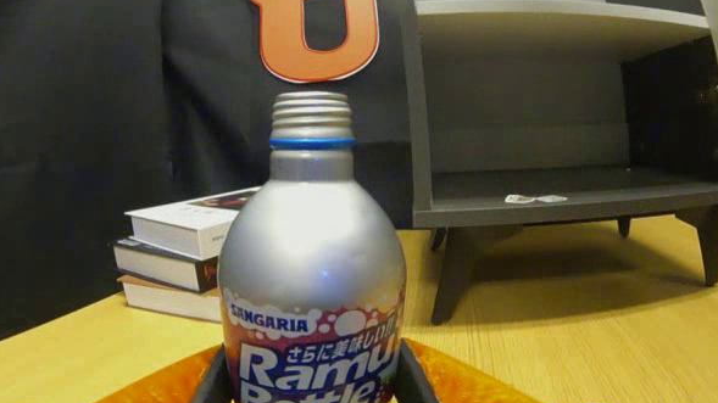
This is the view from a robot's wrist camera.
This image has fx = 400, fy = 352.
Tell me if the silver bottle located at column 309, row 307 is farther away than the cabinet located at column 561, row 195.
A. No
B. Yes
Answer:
A.
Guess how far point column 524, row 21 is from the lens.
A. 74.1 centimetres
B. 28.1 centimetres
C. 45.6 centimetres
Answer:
B.
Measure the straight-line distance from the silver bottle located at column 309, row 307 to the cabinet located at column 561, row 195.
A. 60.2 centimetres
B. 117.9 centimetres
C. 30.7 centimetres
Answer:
C.
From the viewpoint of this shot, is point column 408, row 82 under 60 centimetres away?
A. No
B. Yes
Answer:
B.
